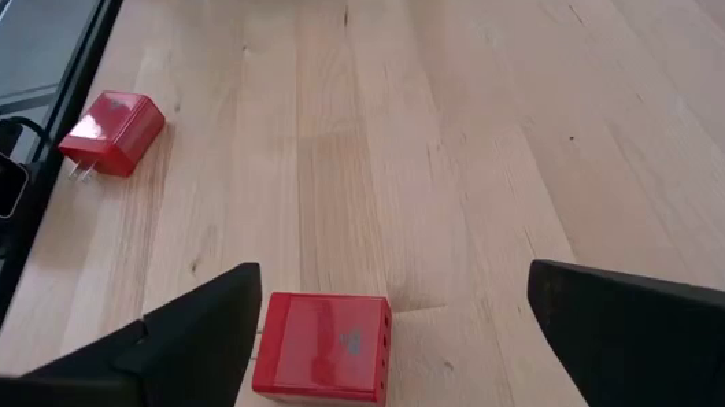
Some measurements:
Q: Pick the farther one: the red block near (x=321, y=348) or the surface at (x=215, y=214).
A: the surface at (x=215, y=214)
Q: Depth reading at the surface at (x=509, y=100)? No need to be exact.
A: 286 millimeters
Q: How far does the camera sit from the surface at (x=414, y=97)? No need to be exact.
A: 302 millimeters
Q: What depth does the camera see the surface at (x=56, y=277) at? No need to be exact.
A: 276 millimeters
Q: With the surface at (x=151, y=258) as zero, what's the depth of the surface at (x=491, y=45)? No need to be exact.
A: 48 millimeters
